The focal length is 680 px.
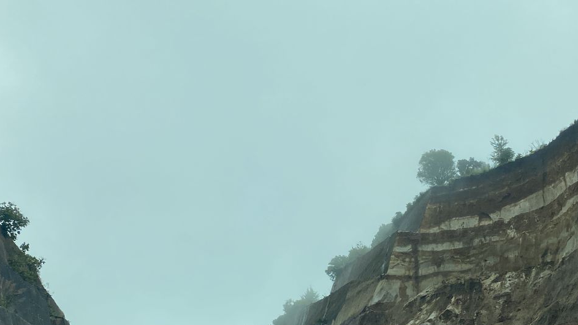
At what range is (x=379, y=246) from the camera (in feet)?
202

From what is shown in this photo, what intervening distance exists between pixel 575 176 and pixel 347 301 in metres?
26.4

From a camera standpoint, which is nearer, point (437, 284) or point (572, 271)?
point (572, 271)

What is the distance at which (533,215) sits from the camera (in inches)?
1706

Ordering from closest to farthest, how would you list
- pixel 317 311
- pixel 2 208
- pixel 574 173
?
1. pixel 574 173
2. pixel 2 208
3. pixel 317 311

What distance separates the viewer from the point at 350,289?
60.8 meters

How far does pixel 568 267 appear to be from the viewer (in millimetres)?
35338

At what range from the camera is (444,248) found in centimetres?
4957

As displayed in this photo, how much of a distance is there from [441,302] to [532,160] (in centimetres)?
1178

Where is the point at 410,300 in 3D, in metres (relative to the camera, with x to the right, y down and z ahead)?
(8.85, 10.08, 48.27)

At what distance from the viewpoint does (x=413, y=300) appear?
47.8 meters

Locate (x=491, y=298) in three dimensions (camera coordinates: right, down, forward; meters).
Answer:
(12.69, 8.51, 41.03)

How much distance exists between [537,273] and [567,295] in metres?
5.60

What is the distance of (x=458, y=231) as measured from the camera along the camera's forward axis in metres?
49.1

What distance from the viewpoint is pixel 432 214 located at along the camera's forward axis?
5207 cm

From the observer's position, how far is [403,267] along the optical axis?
51.3 metres

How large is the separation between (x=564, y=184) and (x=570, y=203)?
7.62ft

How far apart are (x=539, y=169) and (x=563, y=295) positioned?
505 inches

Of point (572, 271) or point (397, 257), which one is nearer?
point (572, 271)

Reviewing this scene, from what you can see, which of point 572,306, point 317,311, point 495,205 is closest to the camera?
point 572,306

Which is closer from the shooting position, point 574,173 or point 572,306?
point 572,306

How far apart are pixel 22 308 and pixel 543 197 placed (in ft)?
117

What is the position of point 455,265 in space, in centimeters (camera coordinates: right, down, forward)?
(1213, 750, 4796)
